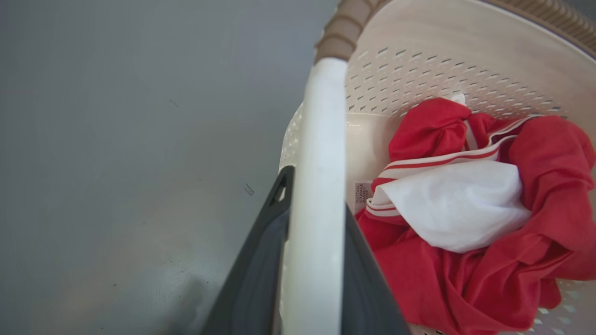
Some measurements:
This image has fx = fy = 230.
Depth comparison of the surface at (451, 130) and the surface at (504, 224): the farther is the surface at (451, 130).
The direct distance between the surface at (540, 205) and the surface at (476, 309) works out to 8 centimetres.
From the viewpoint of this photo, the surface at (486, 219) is 14 centimetres away.
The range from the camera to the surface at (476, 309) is 13 centimetres.
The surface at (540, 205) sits 13 centimetres from the camera.
